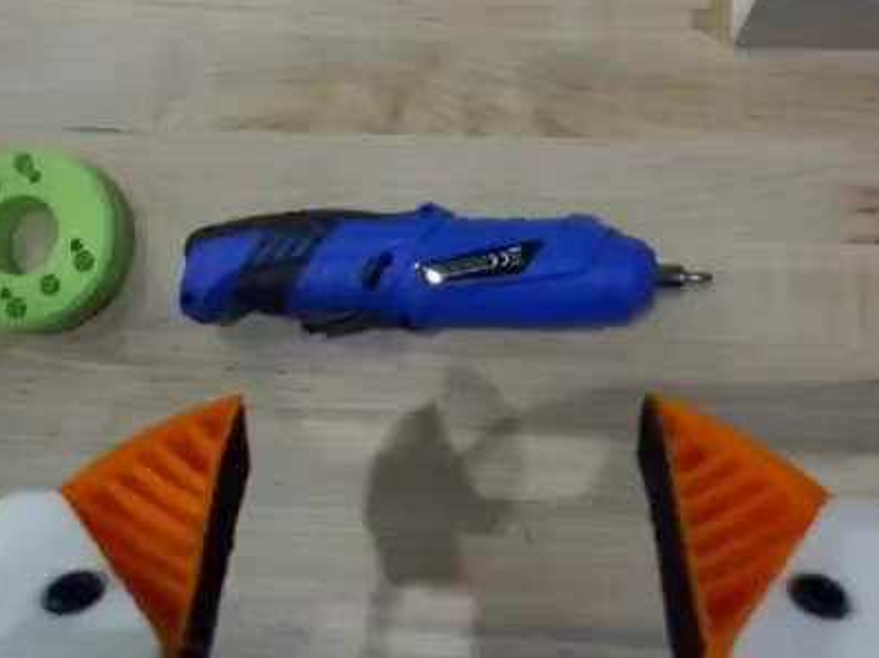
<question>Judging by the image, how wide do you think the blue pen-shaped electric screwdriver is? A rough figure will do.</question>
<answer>5 cm</answer>
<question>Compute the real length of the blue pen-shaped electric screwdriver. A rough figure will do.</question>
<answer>I'd say 20 cm.</answer>
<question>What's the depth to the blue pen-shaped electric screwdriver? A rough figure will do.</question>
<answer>34 cm.</answer>
